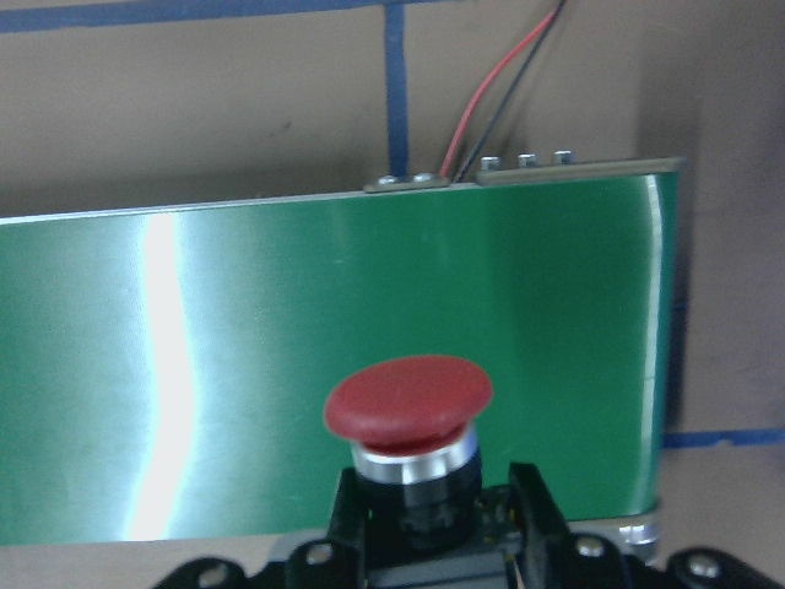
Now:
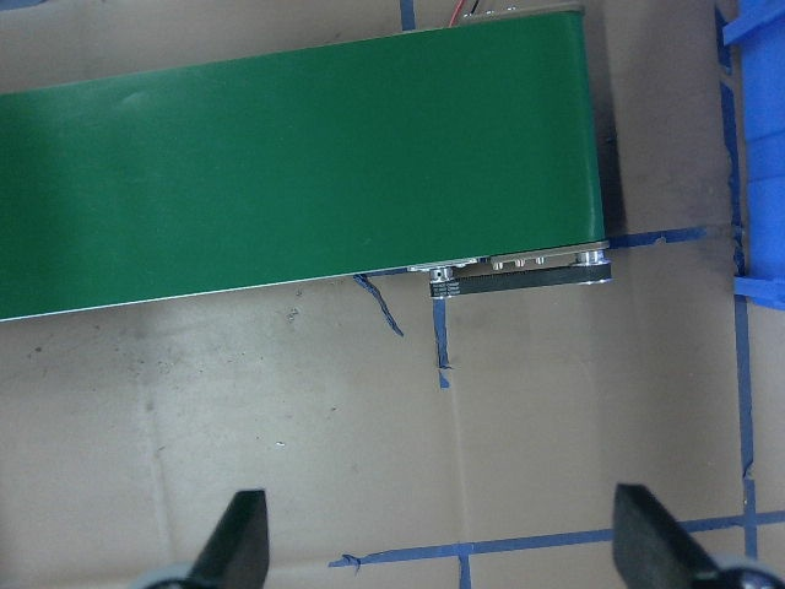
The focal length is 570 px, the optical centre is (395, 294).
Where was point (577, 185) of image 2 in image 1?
[631, 437]
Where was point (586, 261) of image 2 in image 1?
[625, 539]
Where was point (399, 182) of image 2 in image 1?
hidden
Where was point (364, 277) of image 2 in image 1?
hidden
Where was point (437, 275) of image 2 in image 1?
hidden
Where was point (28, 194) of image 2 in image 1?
out of view
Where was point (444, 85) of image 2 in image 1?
[442, 275]
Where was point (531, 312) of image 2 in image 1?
hidden
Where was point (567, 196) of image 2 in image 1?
[614, 451]
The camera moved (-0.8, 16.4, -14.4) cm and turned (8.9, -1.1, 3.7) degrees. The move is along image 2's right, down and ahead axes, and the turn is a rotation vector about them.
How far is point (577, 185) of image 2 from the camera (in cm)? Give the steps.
In image 1: (631, 437)
Lens distortion: small
Corrected for the turn = (631, 437) rotated by (-8.9, 1.1, -3.7) degrees = (669, 520)
Disparity in y = 520 - 185 = 335 px
Pixels from centre = 520 - 294 = 226 px
Depth = (focal length × move down - pixels from centre × move ahead) / disparity = (570 × 16.4 - 226 × (-14.4)) / 335 = (9348 - (-3254.4)) / 335 = 12602.4 / 335 = 37.6 cm
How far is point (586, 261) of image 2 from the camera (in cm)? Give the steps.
In image 1: (625, 539)
Lens distortion: small
Corrected for the turn = (625, 539) rotated by (-8.9, 1.1, -3.7) degrees = (678, 637)
Disparity in y = 637 - 261 = 376 px
Pixels from centre = 637 - 294 = 343 px
Depth = (focal length × move down - pixels from centre × move ahead) / disparity = (570 × 16.4 - 343 × (-14.4)) / 376 = (9348 - (-4939.2)) / 376 = 14287.2 / 376 = 38.0 cm
